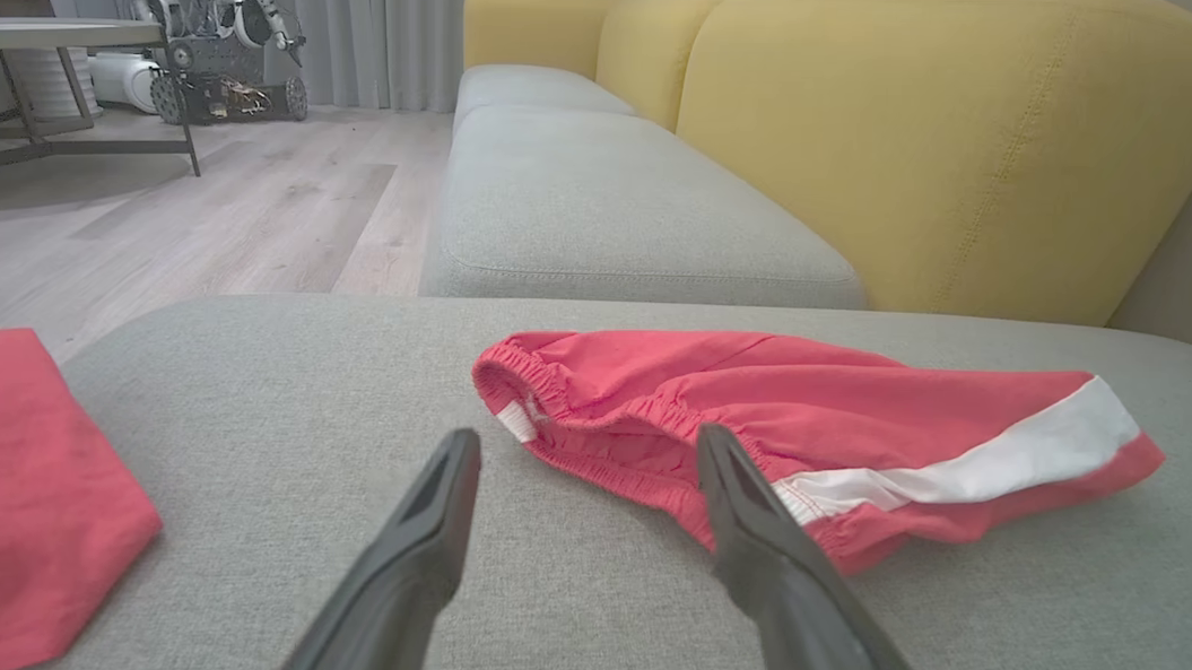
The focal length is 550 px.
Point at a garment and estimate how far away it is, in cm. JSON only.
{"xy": [904, 452], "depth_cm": 24.0}
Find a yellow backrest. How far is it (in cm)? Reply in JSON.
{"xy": [974, 121], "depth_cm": 60.0}
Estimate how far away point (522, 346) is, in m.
0.278
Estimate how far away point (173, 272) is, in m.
1.259
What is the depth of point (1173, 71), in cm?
52.9
